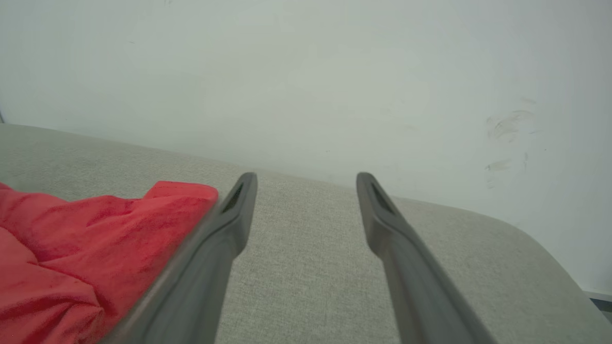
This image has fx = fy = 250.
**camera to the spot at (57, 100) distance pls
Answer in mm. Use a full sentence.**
The z-distance from the camera to the spot at (57, 100) is 674 millimeters.

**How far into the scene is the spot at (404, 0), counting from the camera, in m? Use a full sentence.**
The camera is separated from the spot at (404, 0) by 0.444 meters.

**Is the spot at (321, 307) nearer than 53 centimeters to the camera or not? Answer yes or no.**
yes

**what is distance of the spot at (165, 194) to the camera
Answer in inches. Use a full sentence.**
The distance from the camera to the spot at (165, 194) is 11.2 inches.

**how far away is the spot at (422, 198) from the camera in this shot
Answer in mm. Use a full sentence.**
Seen from the camera, the spot at (422, 198) lies at a depth of 619 millimeters.

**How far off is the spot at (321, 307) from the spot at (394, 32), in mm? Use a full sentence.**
The spot at (321, 307) lies at a distance from the spot at (394, 32) of about 483 millimeters.

